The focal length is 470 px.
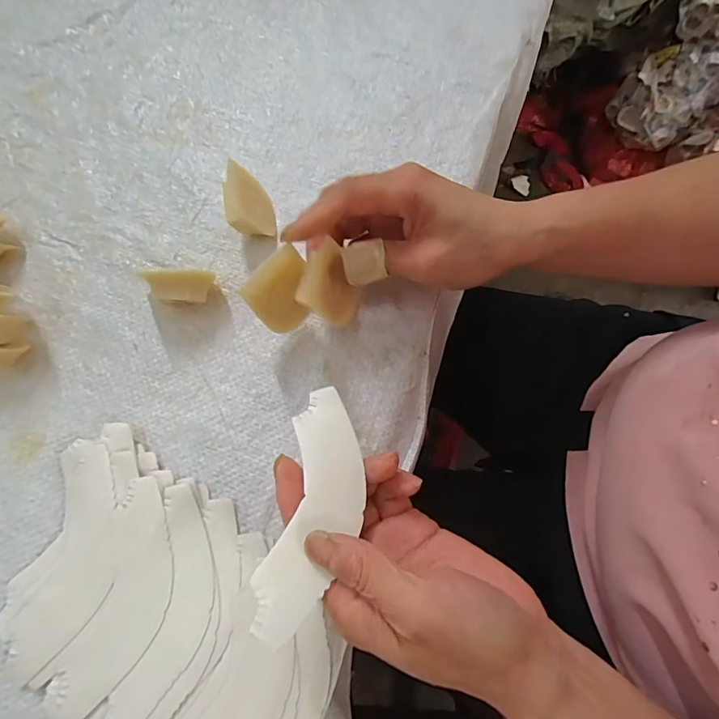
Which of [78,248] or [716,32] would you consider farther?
[716,32]

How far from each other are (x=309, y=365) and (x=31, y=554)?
184 mm

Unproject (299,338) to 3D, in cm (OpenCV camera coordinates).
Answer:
(-3.7, -1.3, 29.2)

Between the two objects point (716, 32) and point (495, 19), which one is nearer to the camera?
point (495, 19)

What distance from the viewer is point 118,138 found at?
1.115ft

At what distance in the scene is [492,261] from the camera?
0.797ft

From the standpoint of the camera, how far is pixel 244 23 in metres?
0.373

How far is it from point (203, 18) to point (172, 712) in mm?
473

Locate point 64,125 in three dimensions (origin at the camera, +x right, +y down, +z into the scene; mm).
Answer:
(-219, -173, 345)

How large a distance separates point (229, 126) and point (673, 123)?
1.091 meters

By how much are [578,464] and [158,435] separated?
11.24 inches

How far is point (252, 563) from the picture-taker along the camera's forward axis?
247 mm

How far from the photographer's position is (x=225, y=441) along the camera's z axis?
0.897ft

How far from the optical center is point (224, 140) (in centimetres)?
33.9

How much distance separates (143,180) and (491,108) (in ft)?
0.845

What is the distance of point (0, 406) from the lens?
0.280 meters

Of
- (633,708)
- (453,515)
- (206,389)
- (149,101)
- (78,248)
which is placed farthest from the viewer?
(453,515)

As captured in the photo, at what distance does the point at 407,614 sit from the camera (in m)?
0.178

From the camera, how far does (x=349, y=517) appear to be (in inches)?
8.39

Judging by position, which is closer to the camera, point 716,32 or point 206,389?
point 206,389

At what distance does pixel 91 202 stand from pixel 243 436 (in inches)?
7.87

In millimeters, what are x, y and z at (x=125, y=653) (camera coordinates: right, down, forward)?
(-117, 147, 233)

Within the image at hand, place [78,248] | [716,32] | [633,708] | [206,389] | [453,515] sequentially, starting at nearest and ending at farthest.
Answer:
[633,708]
[206,389]
[78,248]
[453,515]
[716,32]
